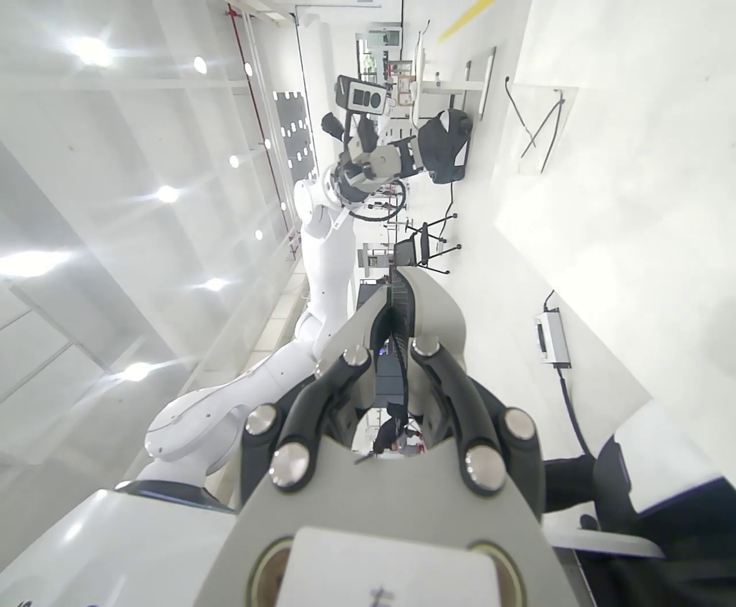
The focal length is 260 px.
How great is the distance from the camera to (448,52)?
3348 mm

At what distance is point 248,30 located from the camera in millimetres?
5301

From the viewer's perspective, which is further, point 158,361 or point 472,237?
point 158,361

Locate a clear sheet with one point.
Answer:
(545, 126)

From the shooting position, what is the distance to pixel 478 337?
2.369 meters

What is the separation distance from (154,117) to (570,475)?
6263 mm

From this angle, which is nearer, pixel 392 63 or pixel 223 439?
pixel 223 439

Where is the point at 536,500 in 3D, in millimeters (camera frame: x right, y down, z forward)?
(34, 50, 59)

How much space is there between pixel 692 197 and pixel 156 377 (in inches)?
231.56

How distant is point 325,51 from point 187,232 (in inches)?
187.24

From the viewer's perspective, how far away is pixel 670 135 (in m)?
0.177

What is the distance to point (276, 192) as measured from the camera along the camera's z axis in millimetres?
6385

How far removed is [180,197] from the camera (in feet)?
14.215

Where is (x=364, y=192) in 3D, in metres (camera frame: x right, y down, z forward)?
(-0.037, -0.132, 0.369)

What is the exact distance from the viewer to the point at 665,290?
181 mm

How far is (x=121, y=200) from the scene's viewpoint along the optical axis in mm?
3693

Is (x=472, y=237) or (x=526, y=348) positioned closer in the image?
(x=526, y=348)

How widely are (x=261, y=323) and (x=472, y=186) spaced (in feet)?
18.838
